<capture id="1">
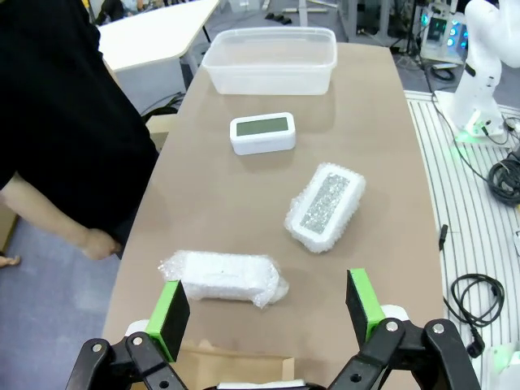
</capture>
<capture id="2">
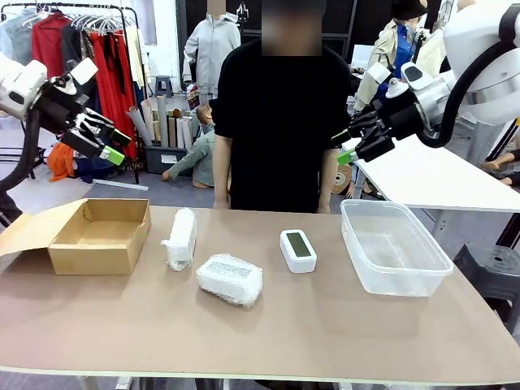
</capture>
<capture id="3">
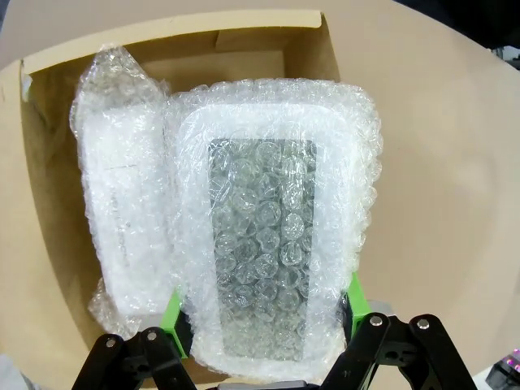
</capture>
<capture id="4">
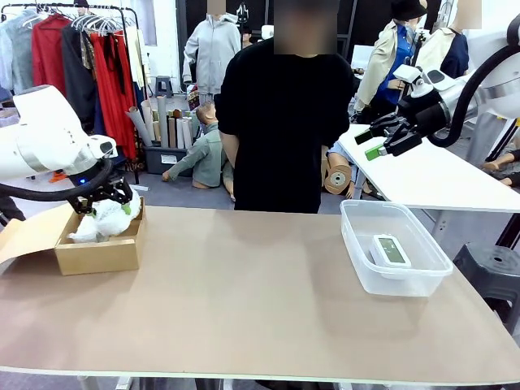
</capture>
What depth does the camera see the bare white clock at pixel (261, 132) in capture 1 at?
598 mm
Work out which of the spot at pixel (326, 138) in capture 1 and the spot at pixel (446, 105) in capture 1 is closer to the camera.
The spot at pixel (326, 138) in capture 1
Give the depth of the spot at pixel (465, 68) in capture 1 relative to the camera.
651 mm
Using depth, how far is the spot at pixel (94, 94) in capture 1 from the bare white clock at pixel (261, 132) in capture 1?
381 mm
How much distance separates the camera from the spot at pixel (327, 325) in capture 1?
430 mm
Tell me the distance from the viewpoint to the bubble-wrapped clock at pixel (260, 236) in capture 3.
105 mm
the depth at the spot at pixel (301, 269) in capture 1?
486 mm
